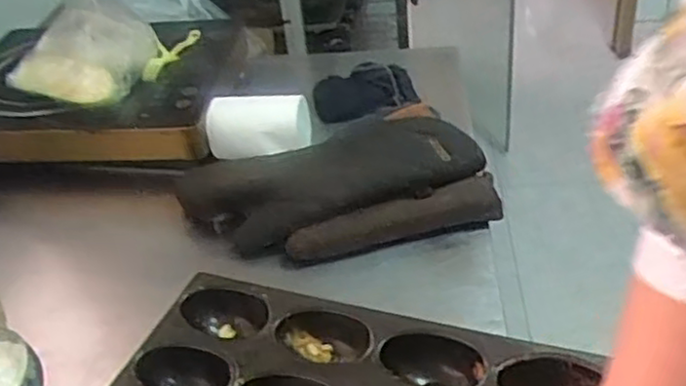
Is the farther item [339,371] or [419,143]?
[419,143]

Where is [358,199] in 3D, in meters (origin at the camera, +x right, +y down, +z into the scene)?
(0.016, 0.007, 0.769)

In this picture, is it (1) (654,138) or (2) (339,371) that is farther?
(2) (339,371)

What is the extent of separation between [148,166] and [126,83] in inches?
3.82

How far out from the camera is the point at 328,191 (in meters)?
0.76

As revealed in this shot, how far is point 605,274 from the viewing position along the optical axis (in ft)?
5.59

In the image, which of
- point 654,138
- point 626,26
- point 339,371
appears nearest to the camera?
point 654,138

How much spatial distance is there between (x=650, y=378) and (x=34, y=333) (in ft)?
1.76

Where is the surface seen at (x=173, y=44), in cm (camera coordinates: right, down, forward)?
(-20.7, -18.2, 88.9)

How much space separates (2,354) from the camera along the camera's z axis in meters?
0.62

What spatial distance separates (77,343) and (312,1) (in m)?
0.84

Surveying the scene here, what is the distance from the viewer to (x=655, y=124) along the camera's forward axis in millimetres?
323

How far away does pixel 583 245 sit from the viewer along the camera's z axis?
5.828 ft

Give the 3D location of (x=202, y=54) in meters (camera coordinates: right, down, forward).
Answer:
(-0.176, -0.173, 0.907)

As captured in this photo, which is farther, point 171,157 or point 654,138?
point 171,157

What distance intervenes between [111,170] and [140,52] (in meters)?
0.14

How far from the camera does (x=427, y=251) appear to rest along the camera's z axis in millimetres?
772

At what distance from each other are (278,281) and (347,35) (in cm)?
82.2

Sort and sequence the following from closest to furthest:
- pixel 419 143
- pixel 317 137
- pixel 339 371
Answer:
pixel 339 371, pixel 419 143, pixel 317 137

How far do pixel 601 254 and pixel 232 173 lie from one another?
1.21 meters

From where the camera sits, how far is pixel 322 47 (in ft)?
4.70

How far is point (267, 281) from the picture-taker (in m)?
0.75

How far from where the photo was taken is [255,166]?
796 millimetres
